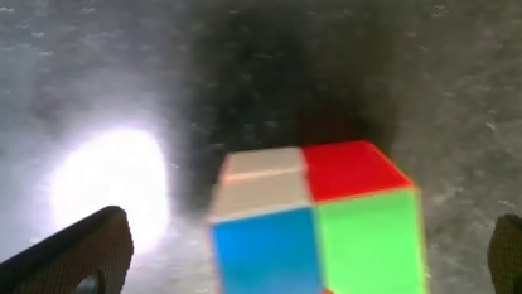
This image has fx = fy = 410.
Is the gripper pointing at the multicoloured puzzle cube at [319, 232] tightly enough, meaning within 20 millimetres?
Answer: Yes.
